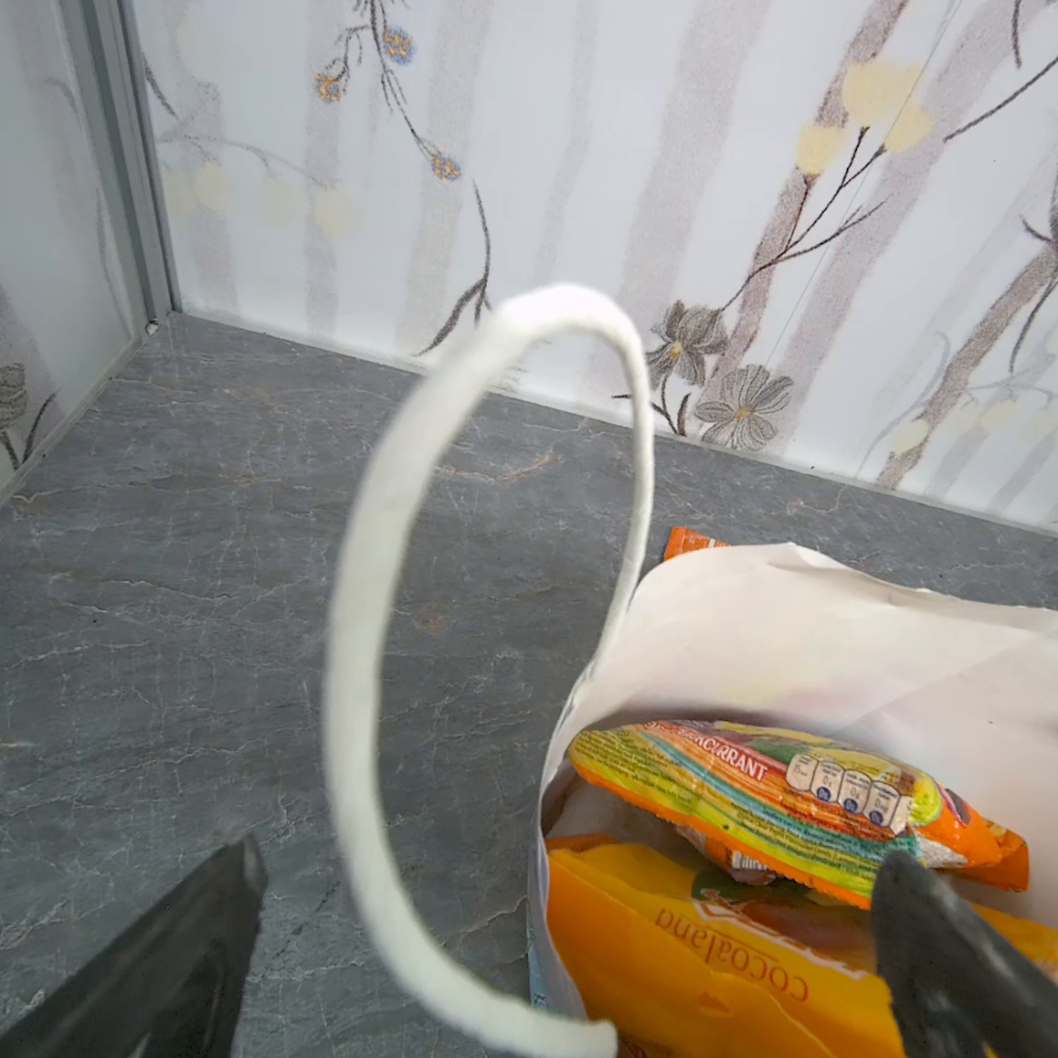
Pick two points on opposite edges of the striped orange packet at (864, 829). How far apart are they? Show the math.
Physical size ≈ 18.7 cm
Opposite edges: (572, 744), (1029, 877)
Size in pixels = √((1029 - 572)² + (877 - 744)²) = 476 px
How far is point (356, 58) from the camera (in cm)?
46.9
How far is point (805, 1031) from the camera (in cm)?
13.7
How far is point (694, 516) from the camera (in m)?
0.585
